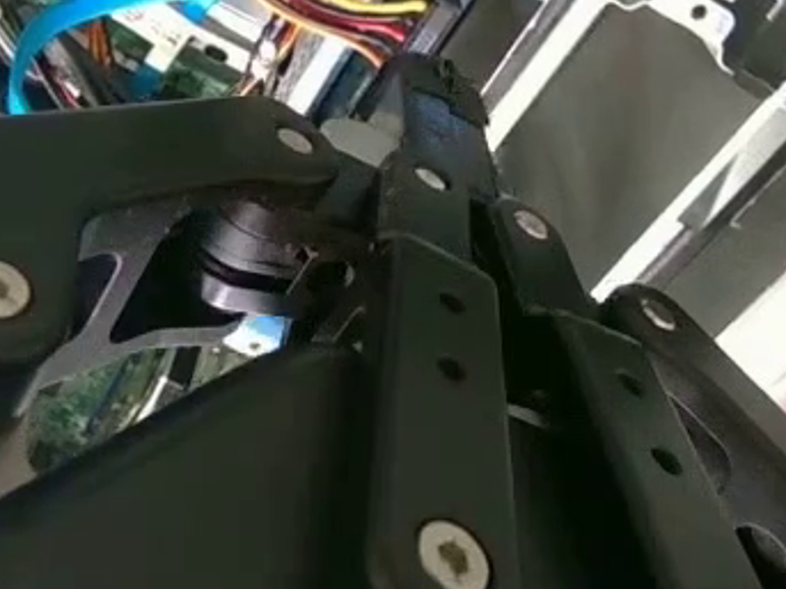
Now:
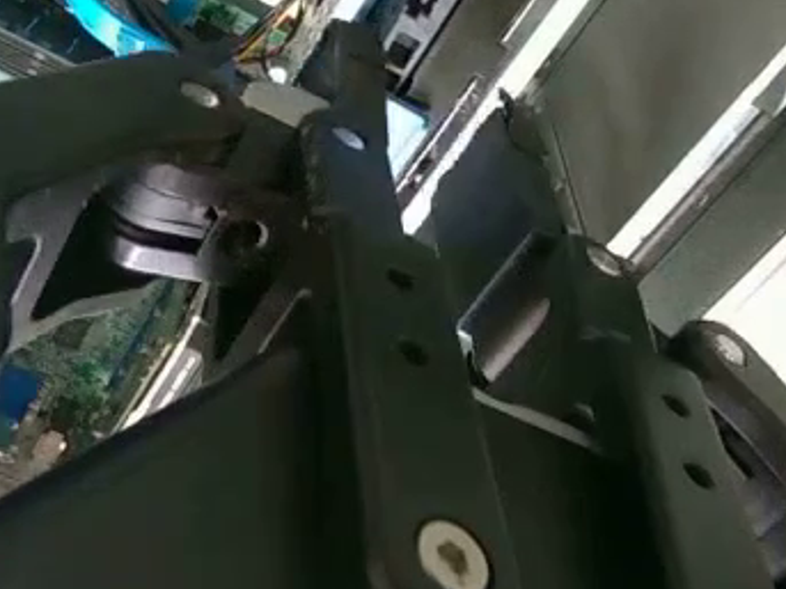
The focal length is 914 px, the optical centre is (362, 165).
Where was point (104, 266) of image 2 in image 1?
on the gripper
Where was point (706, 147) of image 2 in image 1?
[634, 259]
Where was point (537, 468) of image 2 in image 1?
on the gripper
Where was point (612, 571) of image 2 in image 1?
on the gripper
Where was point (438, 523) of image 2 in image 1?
on the gripper
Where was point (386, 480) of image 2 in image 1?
on the gripper
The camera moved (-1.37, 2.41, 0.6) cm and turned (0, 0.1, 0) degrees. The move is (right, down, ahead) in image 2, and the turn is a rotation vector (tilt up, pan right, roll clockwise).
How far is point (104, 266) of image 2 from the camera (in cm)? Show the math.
Same point in image 1: it moves with the camera, so can't triangulate
Estimated depth ≈ 10.0 cm
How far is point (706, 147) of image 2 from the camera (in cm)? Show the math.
Same point in image 1: (634, 259)
Lens distortion: small
With the camera's turn undone = (634, 259) rotated by (0, -0.1, 0) degrees = (632, 259)
Disparity in y = 259 − 147 = 112 px
Pixels from centre = 259 − 165 = 94 px
Depth = (focal length × move down − pixels from centre × move ahead) / disparity = (914 × 2.41 − 94 × 0.6) / 112 = (2202.74 − 56.4) / 112 = 2146.34 / 112 = 19.2 cm
